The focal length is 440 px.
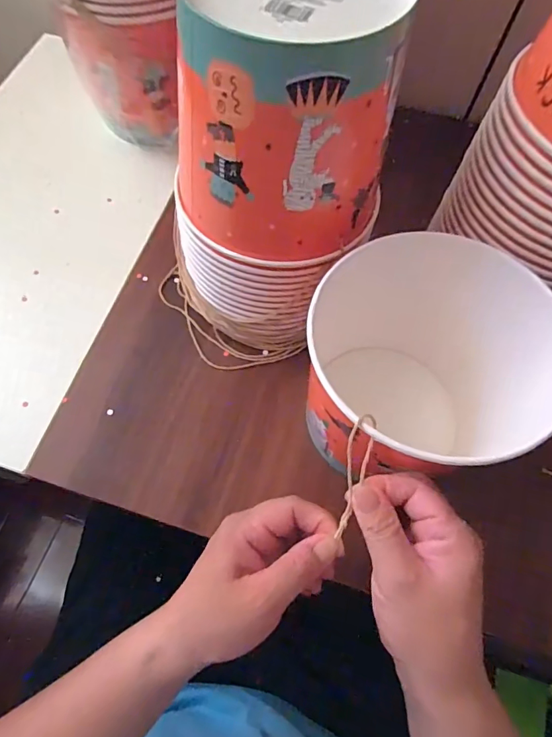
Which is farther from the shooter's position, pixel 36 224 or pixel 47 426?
pixel 36 224

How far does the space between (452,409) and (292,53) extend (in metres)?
0.285

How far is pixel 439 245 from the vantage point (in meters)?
0.328

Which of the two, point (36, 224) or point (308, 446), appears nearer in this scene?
point (308, 446)

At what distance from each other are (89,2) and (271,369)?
1.229 feet

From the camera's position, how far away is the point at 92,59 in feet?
1.534

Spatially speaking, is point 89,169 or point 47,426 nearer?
point 47,426

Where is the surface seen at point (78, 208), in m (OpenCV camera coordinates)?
(-0.229, -0.178, 0.505)

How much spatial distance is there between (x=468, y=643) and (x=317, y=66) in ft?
0.997

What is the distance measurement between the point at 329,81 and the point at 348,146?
42mm

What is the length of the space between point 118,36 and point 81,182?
0.488 ft

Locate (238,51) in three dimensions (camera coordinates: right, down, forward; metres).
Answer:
(-0.021, -0.158, 0.239)

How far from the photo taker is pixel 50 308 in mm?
433

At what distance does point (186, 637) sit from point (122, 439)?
0.612 ft

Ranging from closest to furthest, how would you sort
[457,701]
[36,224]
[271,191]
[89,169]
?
[457,701] → [271,191] → [36,224] → [89,169]

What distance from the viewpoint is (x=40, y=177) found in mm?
519

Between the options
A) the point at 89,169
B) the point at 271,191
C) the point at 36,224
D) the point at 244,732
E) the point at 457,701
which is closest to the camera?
the point at 457,701

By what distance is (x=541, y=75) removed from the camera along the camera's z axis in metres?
0.295

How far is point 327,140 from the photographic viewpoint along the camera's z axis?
269 mm

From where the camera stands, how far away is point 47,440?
1.195ft

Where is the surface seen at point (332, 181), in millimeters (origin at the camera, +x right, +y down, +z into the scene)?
(33, -114, 293)

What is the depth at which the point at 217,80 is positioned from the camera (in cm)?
25.2

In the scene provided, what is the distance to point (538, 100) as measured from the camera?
29.7cm
